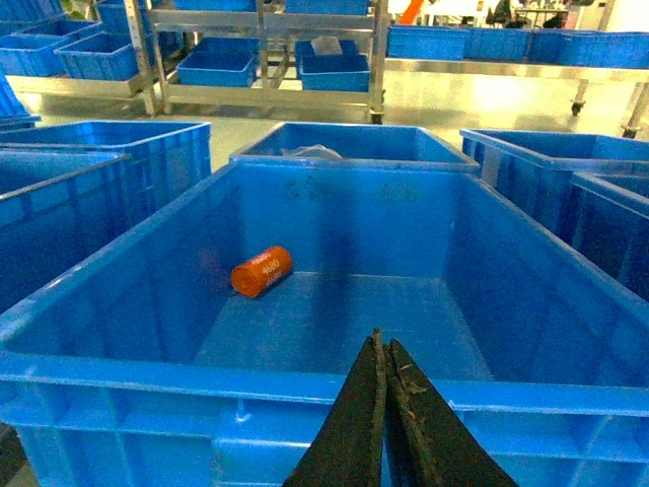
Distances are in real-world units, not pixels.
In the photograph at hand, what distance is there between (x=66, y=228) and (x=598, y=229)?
623mm

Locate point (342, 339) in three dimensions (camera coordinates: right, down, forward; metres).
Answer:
(0.012, 0.100, 0.464)

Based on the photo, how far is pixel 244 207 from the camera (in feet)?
1.83

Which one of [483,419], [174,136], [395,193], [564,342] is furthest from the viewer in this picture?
[174,136]

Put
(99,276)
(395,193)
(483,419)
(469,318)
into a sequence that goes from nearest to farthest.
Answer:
1. (483,419)
2. (99,276)
3. (469,318)
4. (395,193)

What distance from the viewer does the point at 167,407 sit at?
16.5 cm

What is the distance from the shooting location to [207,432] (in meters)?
0.16

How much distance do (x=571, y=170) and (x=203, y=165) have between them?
0.75m

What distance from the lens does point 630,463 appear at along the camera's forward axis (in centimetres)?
17.1

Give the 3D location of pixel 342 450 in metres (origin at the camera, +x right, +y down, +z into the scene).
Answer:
(0.002, 0.031, 0.064)

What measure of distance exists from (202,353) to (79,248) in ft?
0.66

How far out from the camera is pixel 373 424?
69mm

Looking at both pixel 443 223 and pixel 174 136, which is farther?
pixel 174 136

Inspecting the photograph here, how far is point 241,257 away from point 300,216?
100 millimetres

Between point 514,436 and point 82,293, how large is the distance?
0.751 ft

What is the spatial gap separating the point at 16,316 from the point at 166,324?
0.505 ft

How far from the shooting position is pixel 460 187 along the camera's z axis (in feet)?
1.76

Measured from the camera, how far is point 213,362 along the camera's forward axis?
0.42 meters

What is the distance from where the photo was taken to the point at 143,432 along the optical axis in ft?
0.54

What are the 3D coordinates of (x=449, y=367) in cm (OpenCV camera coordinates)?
(12.2, 12.0, 42.0)

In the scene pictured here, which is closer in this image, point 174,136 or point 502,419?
point 502,419

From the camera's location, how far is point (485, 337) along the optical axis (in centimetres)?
42.3

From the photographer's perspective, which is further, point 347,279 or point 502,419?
point 347,279
